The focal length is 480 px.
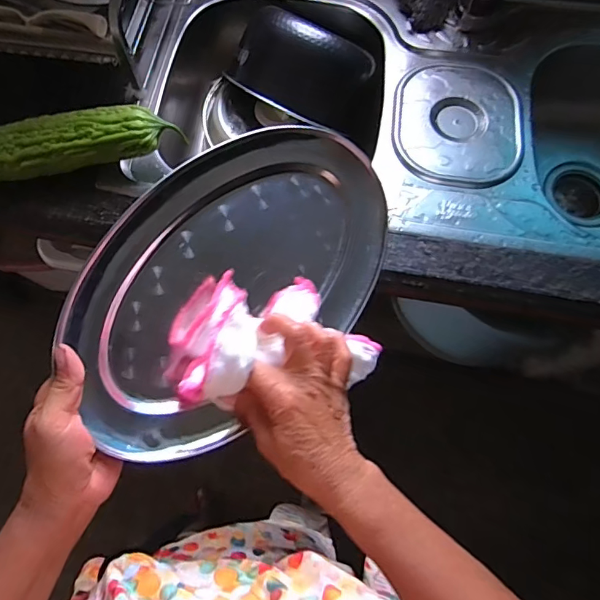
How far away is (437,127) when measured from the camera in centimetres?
65.0

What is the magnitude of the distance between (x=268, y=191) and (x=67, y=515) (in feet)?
0.973

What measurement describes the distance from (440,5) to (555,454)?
3.625 ft

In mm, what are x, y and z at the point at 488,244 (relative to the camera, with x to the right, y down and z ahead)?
(218, -69, 586)

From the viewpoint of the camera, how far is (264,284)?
0.439 metres

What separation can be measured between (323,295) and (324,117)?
352 mm

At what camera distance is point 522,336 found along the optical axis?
3.530ft

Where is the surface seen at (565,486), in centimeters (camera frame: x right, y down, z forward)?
(62.7, 42.9, 131.1)

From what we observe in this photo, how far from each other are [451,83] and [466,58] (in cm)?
5.6

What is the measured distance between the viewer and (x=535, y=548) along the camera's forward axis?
1.322 metres

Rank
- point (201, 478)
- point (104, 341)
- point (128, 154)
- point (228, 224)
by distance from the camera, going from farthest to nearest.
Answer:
1. point (201, 478)
2. point (128, 154)
3. point (228, 224)
4. point (104, 341)

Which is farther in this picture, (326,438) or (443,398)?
(443,398)

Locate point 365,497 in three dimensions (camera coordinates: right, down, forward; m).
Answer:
(0.043, 0.133, 0.367)

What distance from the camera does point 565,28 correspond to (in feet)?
2.264

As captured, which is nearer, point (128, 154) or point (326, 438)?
point (326, 438)

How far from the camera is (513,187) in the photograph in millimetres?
623

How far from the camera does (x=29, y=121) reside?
52.7 centimetres

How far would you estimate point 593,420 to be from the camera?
1.274 metres

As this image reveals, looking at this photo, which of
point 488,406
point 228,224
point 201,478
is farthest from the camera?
point 488,406

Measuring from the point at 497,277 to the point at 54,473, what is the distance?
1.573 ft

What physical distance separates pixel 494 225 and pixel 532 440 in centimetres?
94.3

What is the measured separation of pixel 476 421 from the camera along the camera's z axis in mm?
1430
